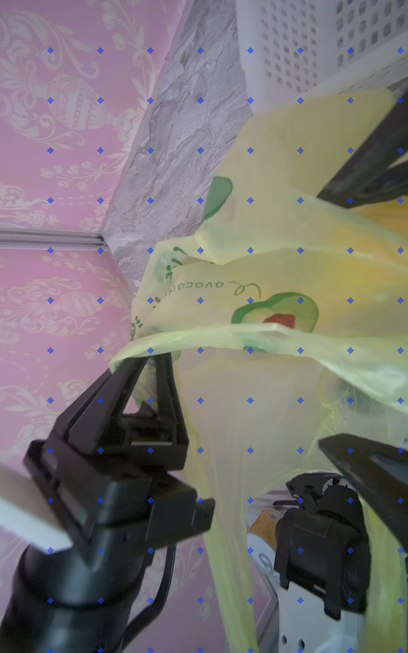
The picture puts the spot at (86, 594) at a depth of 10.2 centimetres.
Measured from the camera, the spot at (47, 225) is 61.9 centimetres away.
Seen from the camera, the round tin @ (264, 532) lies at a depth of 40.1 centimetres.
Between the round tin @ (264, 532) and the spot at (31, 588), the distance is 42.3 centimetres.
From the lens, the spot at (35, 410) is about 44.9 centimetres away.
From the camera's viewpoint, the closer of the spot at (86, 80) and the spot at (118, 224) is the spot at (86, 80).
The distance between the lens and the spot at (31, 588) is 10.5 centimetres.
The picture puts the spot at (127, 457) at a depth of 11.8 centimetres.
